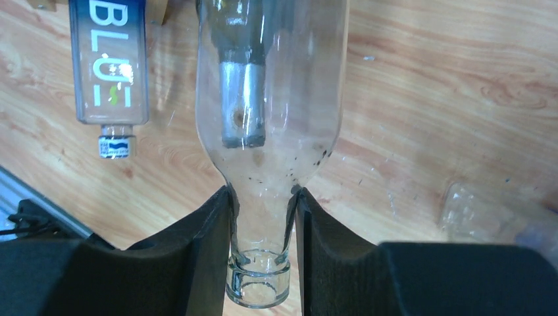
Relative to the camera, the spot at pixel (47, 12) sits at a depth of 41 centimetres.
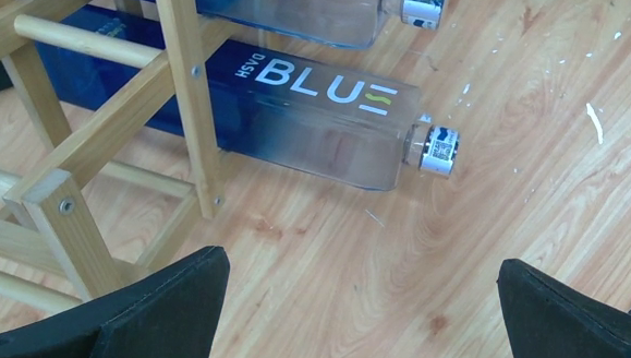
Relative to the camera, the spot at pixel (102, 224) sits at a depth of 46 centimetres.
